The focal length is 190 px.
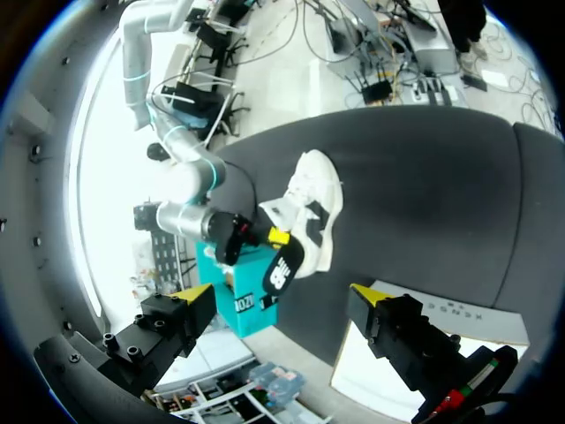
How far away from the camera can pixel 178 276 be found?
261.1 cm

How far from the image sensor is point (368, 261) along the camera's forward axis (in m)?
0.356

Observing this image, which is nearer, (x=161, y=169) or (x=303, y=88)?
(x=303, y=88)

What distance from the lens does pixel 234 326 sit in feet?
1.868

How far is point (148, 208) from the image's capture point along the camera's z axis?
211.3cm

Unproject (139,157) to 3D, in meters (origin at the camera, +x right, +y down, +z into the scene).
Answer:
(-2.328, -0.965, 2.238)

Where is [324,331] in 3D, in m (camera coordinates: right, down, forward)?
(0.116, 0.327, 0.454)

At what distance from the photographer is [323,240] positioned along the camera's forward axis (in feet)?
1.334

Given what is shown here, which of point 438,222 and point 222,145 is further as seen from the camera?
point 222,145

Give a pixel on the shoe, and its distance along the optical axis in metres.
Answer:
[313,199], 0.383 metres

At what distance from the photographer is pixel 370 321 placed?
0.251 feet

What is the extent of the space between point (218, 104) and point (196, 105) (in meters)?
0.315

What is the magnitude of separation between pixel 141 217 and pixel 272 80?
7.990ft

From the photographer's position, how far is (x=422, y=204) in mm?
265

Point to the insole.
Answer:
(282, 269)

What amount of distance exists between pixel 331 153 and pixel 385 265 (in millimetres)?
273

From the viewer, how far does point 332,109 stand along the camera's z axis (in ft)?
3.859

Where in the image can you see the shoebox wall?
(459, 307)

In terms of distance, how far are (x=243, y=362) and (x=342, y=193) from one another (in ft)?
10.265

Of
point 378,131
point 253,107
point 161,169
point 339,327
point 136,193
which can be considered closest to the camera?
point 378,131
